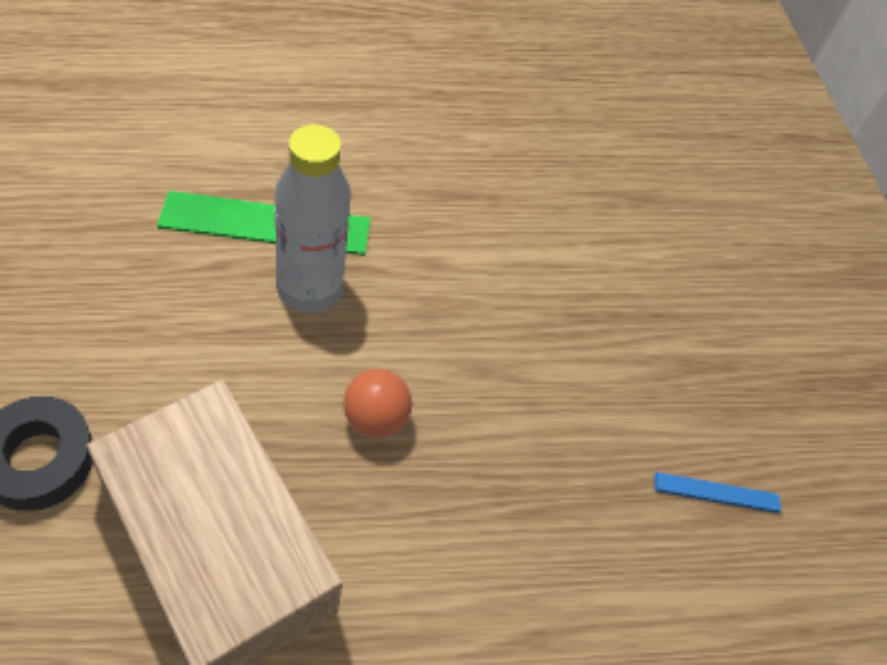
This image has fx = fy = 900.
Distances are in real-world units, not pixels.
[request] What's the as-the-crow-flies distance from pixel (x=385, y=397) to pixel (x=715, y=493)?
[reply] 21.5cm
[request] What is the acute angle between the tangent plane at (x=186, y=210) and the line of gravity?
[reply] 90°
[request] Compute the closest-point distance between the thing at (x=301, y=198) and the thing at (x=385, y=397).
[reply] 6.8cm
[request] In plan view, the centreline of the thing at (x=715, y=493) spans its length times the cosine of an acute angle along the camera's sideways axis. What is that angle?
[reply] 7°
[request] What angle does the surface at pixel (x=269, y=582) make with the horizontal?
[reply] 0°
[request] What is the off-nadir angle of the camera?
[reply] 34°
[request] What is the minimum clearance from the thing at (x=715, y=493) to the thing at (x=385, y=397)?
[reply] 15.9cm
